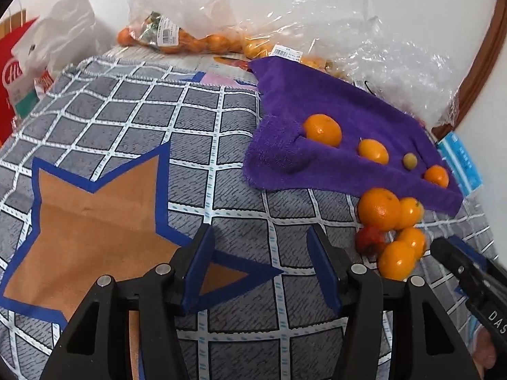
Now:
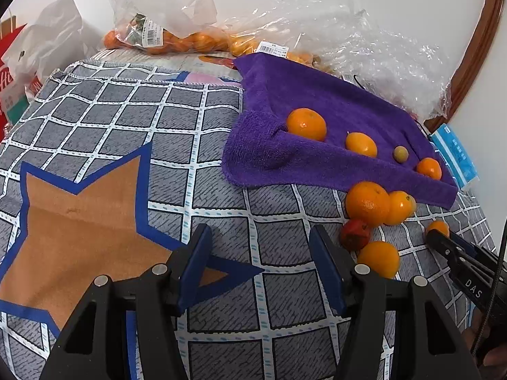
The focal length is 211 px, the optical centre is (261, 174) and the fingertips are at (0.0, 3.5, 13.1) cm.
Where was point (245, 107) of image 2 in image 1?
[265, 111]
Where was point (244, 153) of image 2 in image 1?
[265, 157]
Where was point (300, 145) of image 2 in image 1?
[318, 151]
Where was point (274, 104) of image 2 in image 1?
[292, 110]
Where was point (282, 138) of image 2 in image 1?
[302, 144]
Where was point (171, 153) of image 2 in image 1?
[190, 154]
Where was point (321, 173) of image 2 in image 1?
[336, 178]
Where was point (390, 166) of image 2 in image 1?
[400, 174]
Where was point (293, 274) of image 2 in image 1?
[309, 275]
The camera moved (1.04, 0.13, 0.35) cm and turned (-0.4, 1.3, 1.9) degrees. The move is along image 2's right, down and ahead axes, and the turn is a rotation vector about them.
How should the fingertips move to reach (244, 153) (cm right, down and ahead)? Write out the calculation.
Same point in image 1: (265, 157)
Lens distortion: small
With the camera's turn undone = (265, 157) rotated by (0.4, -1.3, -1.9) degrees = (260, 155)
Parallax in x = 260 − 244 = 16 px
Pixels from centre = 260 − 261 = -1 px
Depth = (focal length × move right − pixels from centre × move ahead) / parallax = (211 × 1.04 − (-1) × 0.35) / 16 = (219.44 − (-0.35)) / 16 = 219.79 / 16 = 13.7 cm
Right of the camera = (x − centre x) × depth / focal length = (244 − 261) × 13.7 / 211 = -1.1 cm
Down from the camera = (y − centre y) × depth / focal length = (153 − 174) × 13.7 / 211 = -1.4 cm
From the fingertips = (right, down, depth) − fingertips = (-1.1, -1.4, 13.7) − (0.0, 3.5, 13.1) = (-1.1, -4.9, 0.6) cm
Would the fingertips close on that exact spot? no
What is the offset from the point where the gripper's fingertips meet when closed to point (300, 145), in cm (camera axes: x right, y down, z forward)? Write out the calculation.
Same point in image 1: (318, 151)
Lens distortion: too large to triangulate
Estimated depth ≈ 14.9 cm
Right of the camera = (x − centre x) × depth / focal length = (300 − 261) × 14.9 / 211 = 2.8 cm
Down from the camera = (y − centre y) × depth / focal length = (145 − 174) × 14.9 / 211 = -2.0 cm
From the fingertips = (right, down, depth) − fingertips = (2.8, -2.0, 14.9) − (0.0, 3.5, 13.1) = (2.8, -5.5, 1.8) cm
Would the fingertips close on that exact spot? no
